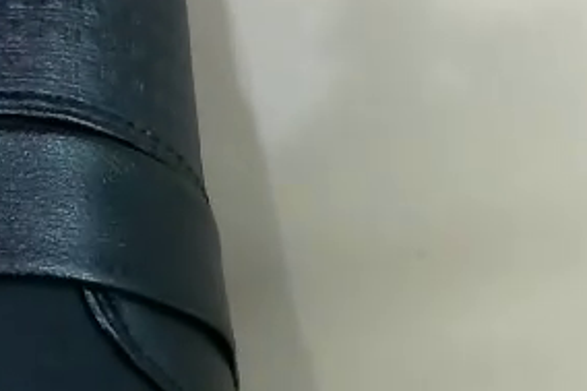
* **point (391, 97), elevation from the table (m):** 0.00
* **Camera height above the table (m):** 0.18
